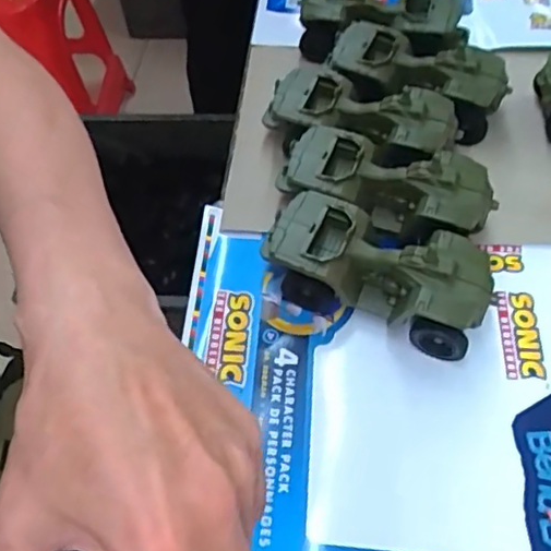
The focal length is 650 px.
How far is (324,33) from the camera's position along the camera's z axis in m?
0.703

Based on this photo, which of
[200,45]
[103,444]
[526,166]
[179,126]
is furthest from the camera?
[200,45]

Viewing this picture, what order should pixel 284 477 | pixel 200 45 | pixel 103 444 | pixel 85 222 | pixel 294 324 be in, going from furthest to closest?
pixel 200 45 → pixel 294 324 → pixel 284 477 → pixel 85 222 → pixel 103 444

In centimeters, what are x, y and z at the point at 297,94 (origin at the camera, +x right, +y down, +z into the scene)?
(2.2, -18.0, 62.6)

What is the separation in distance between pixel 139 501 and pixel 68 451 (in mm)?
28

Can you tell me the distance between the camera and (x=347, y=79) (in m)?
0.651

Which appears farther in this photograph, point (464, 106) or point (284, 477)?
point (464, 106)

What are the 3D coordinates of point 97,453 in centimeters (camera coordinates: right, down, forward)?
(-5.4, 5.4, 20.2)

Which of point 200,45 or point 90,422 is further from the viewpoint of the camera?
point 200,45

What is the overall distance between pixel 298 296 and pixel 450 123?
218mm

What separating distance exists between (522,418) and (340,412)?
0.143 metres

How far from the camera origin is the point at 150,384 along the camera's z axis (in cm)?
21.7

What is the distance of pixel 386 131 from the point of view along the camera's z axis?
61.0 centimetres

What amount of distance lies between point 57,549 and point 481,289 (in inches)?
14.82

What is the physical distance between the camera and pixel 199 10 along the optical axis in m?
1.393

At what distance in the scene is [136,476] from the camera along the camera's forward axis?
200 mm

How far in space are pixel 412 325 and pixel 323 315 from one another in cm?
8.3

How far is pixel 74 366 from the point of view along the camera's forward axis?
212 mm

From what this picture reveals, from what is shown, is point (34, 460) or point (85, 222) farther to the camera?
point (85, 222)

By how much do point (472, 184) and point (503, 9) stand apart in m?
0.361

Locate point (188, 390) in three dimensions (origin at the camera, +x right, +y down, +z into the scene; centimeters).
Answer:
(-3.0, 3.9, 22.5)

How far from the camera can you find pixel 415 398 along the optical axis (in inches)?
21.68

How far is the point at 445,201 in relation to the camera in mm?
545
